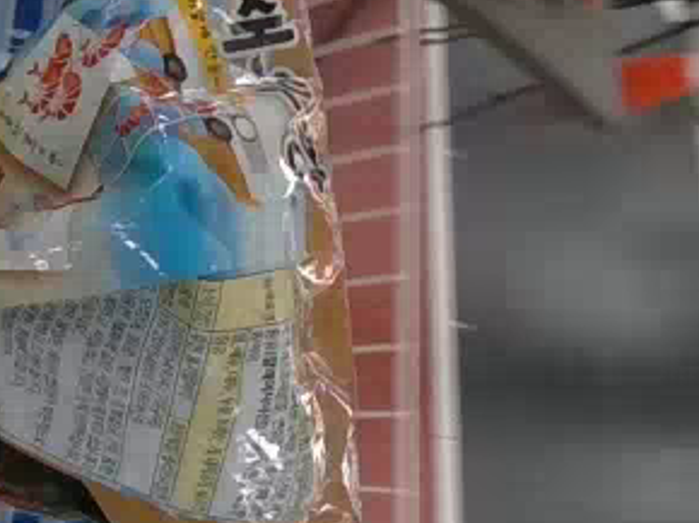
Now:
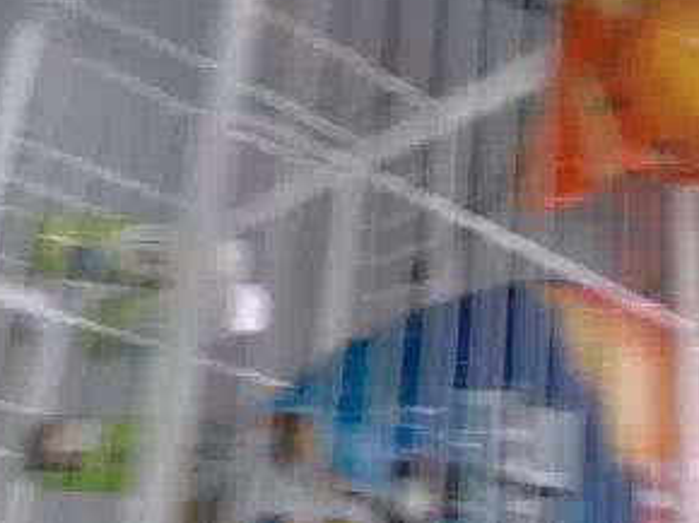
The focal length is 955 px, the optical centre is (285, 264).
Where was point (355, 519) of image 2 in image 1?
out of view
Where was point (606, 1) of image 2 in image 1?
out of view
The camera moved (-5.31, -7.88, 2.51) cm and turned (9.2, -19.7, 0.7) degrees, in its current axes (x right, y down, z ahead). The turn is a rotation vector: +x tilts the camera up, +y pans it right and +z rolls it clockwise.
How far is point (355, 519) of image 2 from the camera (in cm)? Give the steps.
Same point in image 1: out of view, so can't triangulate
Depth by eye ~ 43.5 cm
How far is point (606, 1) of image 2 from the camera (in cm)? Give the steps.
Same point in image 1: out of view, so can't triangulate
Depth by eye ~ 40.0 cm
